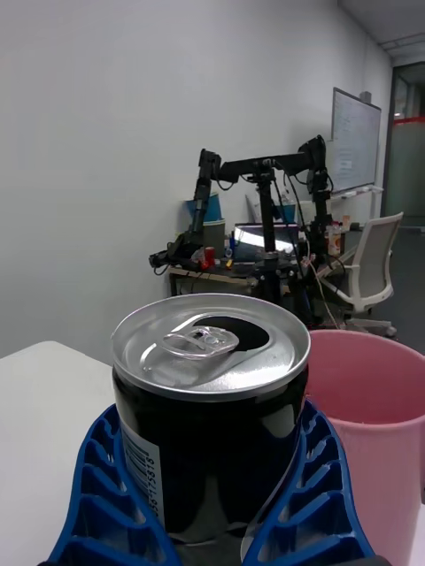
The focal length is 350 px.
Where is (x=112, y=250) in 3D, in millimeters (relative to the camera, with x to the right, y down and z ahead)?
(-483, -177, 1756)

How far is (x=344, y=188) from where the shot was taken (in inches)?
142.97

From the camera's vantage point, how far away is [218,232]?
2.024 metres

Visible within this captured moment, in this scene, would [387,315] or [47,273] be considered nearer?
[47,273]

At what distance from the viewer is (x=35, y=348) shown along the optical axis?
2.935ft

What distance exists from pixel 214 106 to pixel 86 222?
1236 mm

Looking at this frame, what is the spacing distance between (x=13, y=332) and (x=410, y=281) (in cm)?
377.4

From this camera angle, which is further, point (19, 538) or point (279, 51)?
point (279, 51)

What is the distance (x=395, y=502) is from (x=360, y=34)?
5.486 meters

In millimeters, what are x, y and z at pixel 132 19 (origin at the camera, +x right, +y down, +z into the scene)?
(-373, -1302, 1678)

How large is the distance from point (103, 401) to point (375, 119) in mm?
4633

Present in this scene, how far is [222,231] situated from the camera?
6.713ft

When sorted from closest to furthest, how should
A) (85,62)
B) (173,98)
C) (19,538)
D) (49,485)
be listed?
(19,538) → (49,485) → (85,62) → (173,98)

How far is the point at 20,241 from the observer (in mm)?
1381

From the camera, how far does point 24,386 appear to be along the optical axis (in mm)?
725

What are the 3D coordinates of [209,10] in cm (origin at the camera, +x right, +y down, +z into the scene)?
(0.4, -168.6, 209.5)

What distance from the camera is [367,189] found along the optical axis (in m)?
4.065

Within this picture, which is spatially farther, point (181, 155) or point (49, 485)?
point (181, 155)

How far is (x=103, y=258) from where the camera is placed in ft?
5.619

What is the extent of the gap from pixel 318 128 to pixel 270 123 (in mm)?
1020

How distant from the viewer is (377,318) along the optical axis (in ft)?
9.399

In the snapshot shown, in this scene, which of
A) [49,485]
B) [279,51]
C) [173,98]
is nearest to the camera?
[49,485]

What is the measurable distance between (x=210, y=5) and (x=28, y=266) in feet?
6.303
